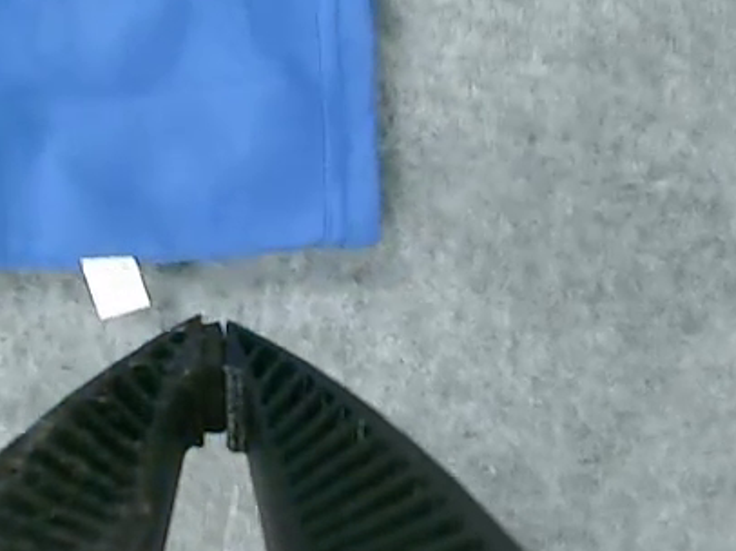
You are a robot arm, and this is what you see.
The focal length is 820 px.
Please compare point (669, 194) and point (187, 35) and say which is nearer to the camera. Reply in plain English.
Point (187, 35) is closer.
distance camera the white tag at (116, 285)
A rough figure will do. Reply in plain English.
Its depth is about 247 millimeters.
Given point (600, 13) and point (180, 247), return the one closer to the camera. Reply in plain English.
Should be point (180, 247).
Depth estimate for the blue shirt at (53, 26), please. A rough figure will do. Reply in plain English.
The camera is 224 millimeters from the blue shirt at (53, 26).
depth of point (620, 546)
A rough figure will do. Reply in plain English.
Close to 305 millimeters.
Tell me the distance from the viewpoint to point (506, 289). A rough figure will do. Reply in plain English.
Roughly 284 millimeters.
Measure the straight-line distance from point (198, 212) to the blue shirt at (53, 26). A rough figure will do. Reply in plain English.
My estimate is 68 millimeters.
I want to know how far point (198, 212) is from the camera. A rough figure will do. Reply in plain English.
Its depth is about 230 millimeters.
